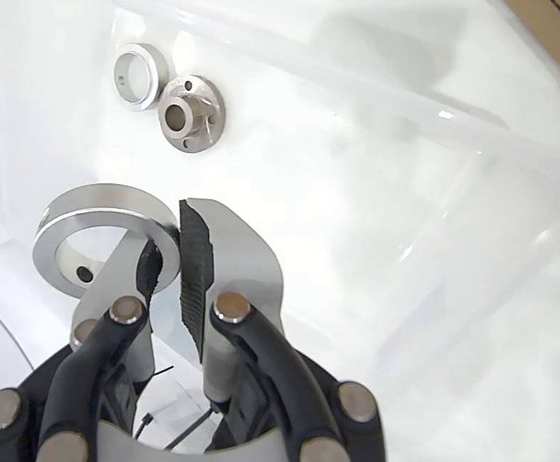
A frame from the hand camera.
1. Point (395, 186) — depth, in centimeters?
approx. 22.9 cm
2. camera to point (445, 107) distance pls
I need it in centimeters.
approx. 20.3 cm
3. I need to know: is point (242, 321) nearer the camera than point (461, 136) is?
yes
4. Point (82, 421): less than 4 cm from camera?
no
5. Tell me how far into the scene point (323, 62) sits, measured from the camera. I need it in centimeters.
approx. 21.4 cm
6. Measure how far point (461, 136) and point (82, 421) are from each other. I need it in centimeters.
approx. 21.6 cm
